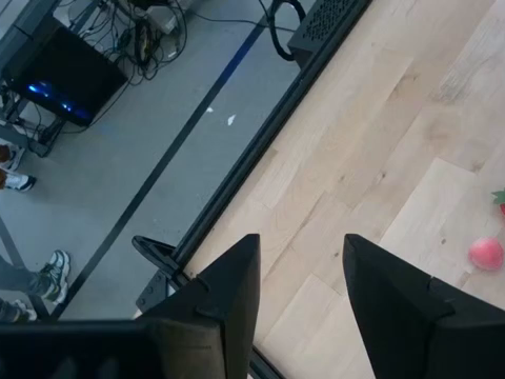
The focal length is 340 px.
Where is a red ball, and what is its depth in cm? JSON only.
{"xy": [486, 252], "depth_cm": 32.2}
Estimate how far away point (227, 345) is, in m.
0.062
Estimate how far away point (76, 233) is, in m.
1.963
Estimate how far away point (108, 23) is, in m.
2.215
